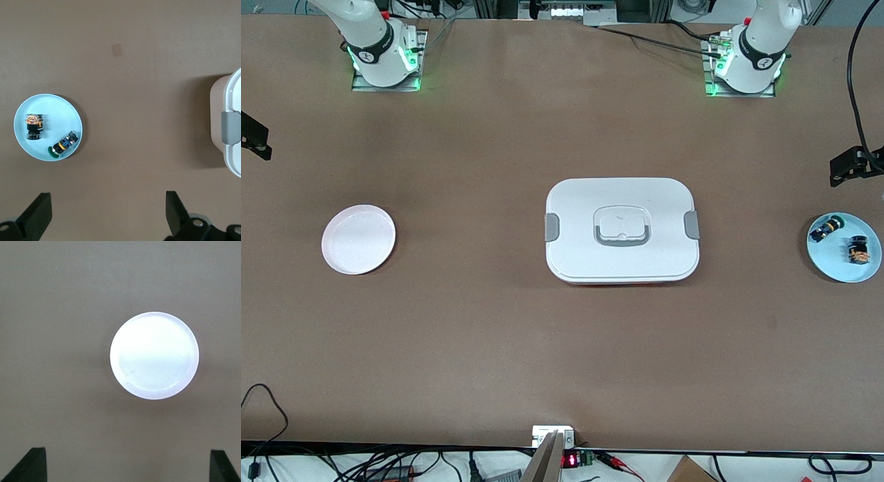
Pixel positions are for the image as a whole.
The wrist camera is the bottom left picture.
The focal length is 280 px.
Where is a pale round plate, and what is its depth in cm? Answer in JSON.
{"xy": [153, 355], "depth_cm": 59.8}
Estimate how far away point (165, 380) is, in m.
0.604
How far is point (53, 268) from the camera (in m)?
0.573
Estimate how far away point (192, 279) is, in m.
0.576
